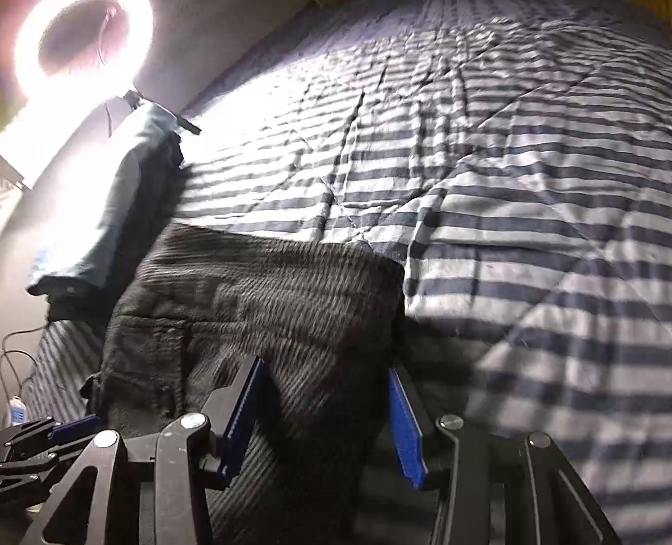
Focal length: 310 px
Any pants in view? Return a boolean.
True
